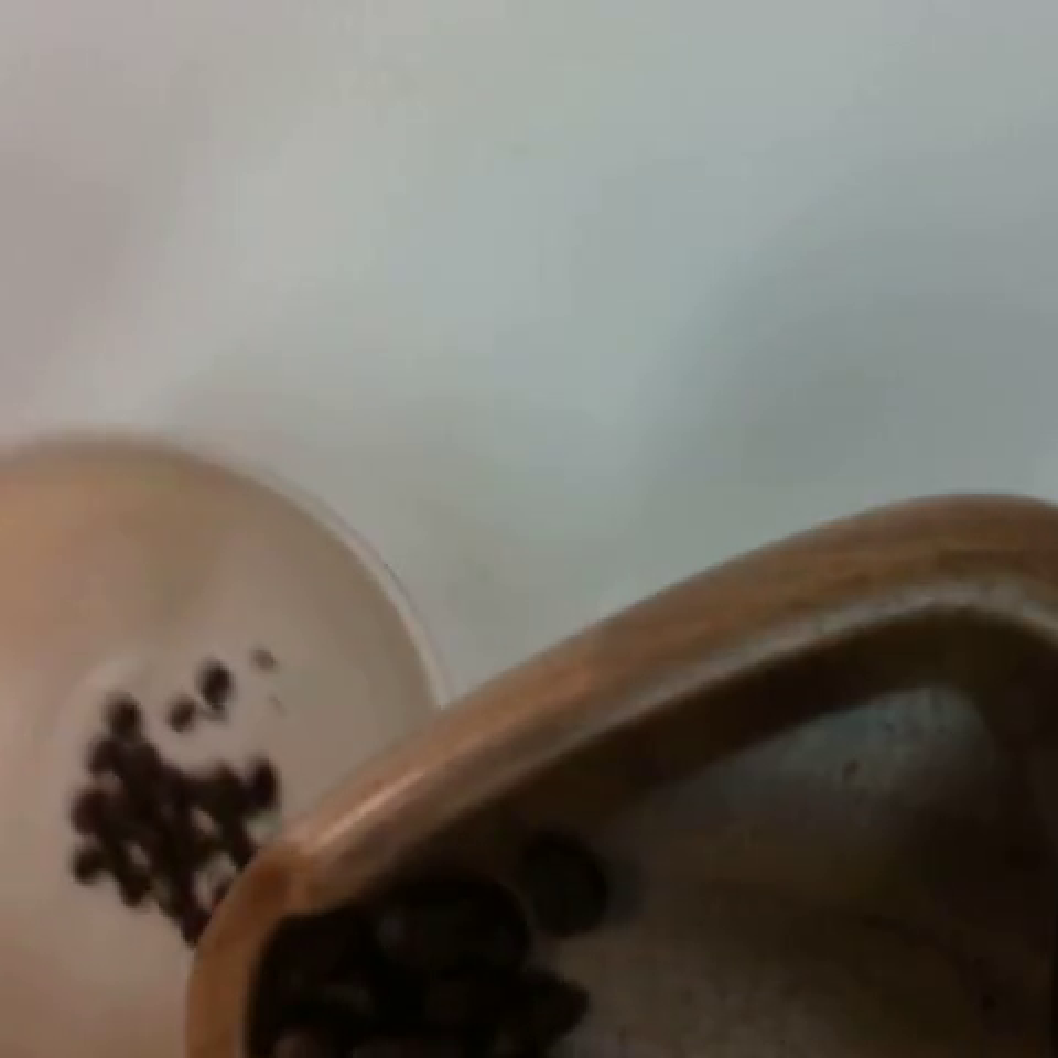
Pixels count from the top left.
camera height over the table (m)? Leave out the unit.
0.352

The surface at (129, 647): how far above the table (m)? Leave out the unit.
0.000

